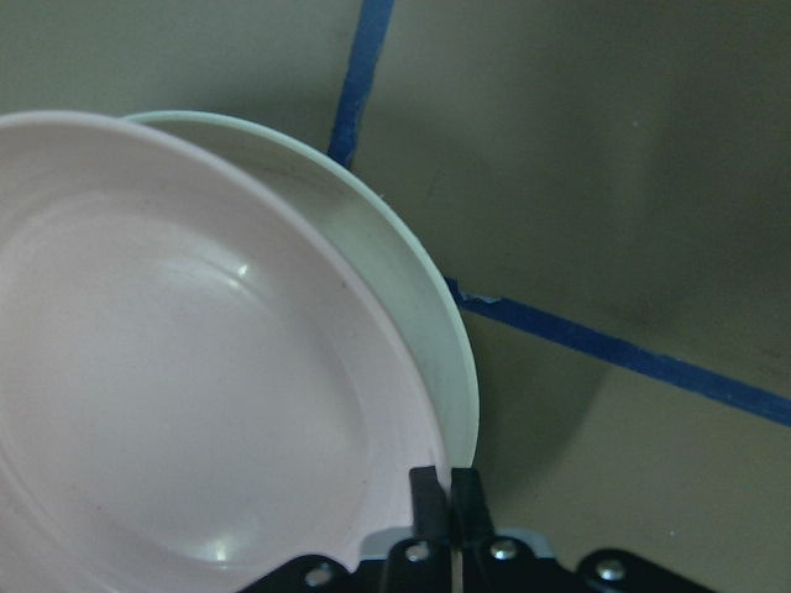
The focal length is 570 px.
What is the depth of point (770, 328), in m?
0.191
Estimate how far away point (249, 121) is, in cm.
20.7
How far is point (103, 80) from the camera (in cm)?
21.6
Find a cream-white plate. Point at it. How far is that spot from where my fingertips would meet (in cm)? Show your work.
Where the fingertips would meet: at (443, 504), depth ≈ 16.0 cm
Cream-white plate: at (382, 253), depth ≈ 19.3 cm
Forward = object depth - fingertip depth = 19.3 - 16.0 = 3.3 cm
Right of the fingertips ≈ -1.8 cm
Down from the fingertips ≈ -7.3 cm
Distance = sqrt(forward^2 + right^2 + down^2) = sqrt(3.3^2 + (-1.8)^2 + (-7.3)^2) = 8.2 cm
